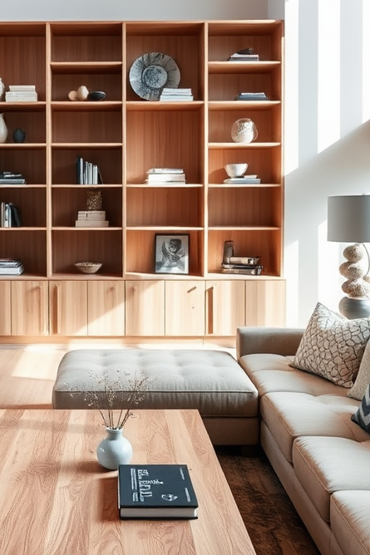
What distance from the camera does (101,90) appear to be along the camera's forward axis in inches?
255

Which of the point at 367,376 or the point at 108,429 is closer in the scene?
the point at 108,429

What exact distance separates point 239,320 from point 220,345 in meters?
0.25

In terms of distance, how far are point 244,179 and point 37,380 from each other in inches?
91.4

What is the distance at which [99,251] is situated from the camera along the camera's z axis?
6.56 meters

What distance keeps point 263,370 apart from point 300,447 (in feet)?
3.75

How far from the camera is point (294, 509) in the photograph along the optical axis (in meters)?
3.17

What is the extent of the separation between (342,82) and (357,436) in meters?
3.79

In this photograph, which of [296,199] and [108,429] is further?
[296,199]

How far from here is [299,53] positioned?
610cm

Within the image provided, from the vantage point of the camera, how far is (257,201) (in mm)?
6561

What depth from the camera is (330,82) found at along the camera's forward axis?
613cm

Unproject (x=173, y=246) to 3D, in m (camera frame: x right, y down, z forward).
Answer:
(-0.10, -0.26, 6.50)

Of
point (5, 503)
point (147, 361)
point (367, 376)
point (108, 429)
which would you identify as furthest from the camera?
point (147, 361)

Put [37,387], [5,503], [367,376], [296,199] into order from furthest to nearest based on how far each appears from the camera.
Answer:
1. [296,199]
2. [37,387]
3. [367,376]
4. [5,503]

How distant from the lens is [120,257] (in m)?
6.51

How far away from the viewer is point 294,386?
3.72 metres

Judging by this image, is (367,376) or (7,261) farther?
(7,261)

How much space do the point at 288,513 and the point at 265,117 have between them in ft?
13.3

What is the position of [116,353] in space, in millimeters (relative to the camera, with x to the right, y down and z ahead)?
(-391, 431, 4442)

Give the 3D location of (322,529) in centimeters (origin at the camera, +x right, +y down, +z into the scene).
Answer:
(44, 82, 260)

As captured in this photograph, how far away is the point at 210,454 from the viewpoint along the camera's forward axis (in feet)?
9.15

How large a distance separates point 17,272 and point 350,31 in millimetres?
3204
